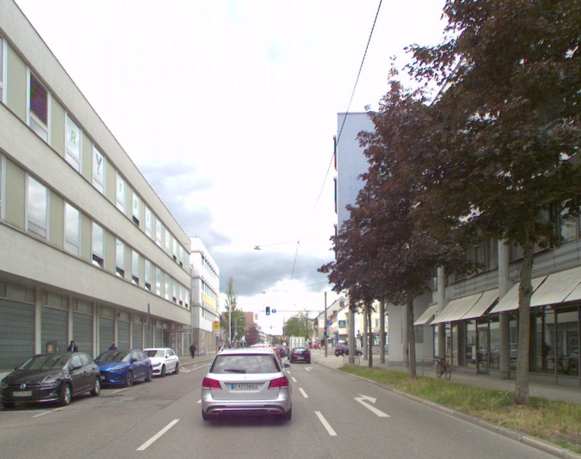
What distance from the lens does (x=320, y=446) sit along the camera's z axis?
677 centimetres

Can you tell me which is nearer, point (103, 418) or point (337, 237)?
point (103, 418)

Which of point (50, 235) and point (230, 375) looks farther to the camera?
point (50, 235)

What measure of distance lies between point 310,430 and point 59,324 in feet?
57.8

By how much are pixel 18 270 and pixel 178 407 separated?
9302 millimetres

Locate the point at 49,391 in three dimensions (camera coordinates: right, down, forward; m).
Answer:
(-6.20, 4.00, 11.47)

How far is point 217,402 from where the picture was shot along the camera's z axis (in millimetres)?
8451

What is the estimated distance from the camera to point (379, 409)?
1124 cm

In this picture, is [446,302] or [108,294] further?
[446,302]

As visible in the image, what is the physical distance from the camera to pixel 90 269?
2356cm

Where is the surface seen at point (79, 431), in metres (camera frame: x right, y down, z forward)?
(-3.83, 3.54, 8.01)

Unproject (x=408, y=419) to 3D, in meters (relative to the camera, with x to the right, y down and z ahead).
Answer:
(2.44, 3.86, 9.73)

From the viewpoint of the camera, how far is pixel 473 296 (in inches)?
976

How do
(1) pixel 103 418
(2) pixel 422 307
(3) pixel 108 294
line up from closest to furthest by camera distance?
(1) pixel 103 418 → (3) pixel 108 294 → (2) pixel 422 307

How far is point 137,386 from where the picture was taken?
57.9 ft

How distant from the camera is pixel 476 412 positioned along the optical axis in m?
10.1

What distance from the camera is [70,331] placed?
892 inches

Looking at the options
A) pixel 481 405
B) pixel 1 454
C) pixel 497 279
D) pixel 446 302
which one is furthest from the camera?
pixel 446 302

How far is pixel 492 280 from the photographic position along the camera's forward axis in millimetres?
23572

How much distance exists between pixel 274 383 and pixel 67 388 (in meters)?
6.80

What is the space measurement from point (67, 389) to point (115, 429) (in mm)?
4822

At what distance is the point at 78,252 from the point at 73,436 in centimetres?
1672

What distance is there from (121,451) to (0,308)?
13338 millimetres
